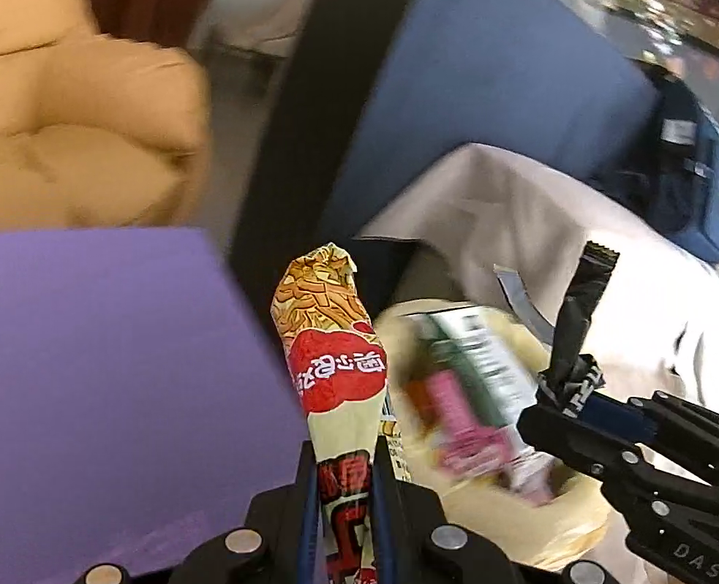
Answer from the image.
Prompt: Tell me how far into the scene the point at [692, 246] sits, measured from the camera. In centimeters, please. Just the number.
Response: 68.8

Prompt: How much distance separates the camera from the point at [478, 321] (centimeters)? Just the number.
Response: 38.7

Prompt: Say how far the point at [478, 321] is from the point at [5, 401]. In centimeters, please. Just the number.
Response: 36.6

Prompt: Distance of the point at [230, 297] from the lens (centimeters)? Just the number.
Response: 35.7

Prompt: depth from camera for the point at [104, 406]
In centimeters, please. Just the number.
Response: 22.8

